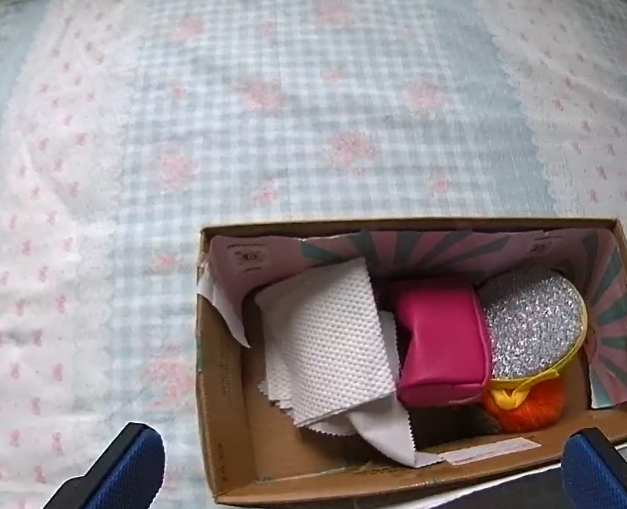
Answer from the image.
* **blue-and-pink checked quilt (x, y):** <288, 94>
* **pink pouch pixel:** <438, 344>
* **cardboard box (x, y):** <242, 432>
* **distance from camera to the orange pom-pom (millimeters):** 308
